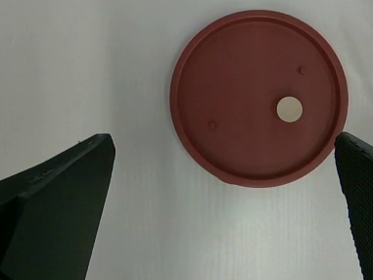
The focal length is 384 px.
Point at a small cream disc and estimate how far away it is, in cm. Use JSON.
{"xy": [290, 110], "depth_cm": 31.1}
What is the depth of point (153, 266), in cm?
31.1
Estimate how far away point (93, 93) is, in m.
0.32
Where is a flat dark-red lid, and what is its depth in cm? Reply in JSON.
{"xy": [258, 96], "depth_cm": 31.9}
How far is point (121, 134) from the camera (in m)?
0.32
